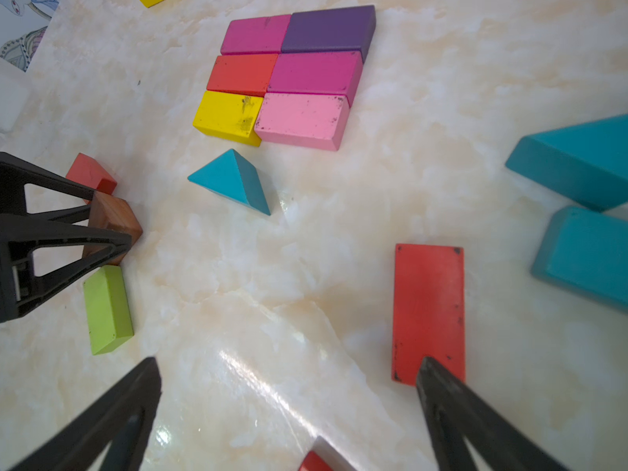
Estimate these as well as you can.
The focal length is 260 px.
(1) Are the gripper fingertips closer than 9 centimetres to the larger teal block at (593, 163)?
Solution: no
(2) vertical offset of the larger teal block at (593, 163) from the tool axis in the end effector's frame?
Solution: 6.3 centimetres up
